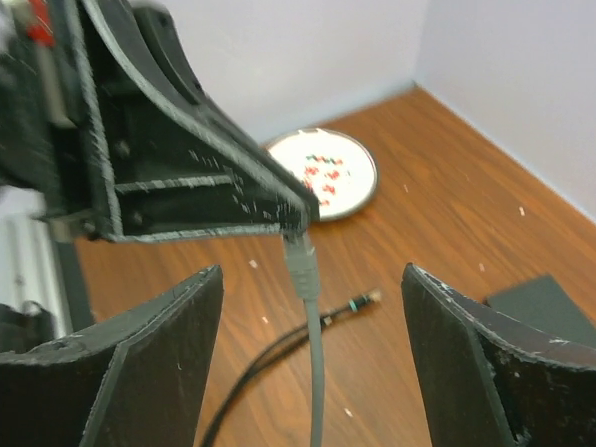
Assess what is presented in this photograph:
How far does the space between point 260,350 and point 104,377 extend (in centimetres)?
43.7

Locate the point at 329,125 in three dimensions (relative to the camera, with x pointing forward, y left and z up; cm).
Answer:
(74.3, -6.0, 18.5)

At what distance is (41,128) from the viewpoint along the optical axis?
0.151 metres

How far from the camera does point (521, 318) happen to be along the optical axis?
46.8 centimetres

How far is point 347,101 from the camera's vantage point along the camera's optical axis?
2.569 feet

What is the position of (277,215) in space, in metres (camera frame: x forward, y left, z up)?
(0.162, 0.008, 0.003)

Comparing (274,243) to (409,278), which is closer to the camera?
(409,278)

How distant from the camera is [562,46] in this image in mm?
534

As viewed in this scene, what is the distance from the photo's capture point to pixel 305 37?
2.123 ft

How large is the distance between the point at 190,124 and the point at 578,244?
0.614 metres

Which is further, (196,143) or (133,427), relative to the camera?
(196,143)

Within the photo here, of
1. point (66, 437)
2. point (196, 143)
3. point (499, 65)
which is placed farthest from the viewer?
point (499, 65)

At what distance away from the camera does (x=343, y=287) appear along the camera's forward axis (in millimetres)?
533

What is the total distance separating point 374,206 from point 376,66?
0.316 metres

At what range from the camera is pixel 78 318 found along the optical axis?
52.4cm

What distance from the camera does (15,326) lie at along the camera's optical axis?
15.35 inches

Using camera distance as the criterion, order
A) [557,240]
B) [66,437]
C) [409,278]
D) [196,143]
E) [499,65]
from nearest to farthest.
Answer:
[66,437] < [409,278] < [196,143] < [557,240] < [499,65]

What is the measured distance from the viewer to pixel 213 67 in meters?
0.610

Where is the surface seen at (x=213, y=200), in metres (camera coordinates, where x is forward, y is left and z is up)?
(0.164, 0.035, 0.010)

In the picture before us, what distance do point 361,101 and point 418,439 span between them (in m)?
0.610

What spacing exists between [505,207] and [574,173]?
0.380 ft

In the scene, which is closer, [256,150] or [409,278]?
[409,278]

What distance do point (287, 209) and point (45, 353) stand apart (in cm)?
10.3
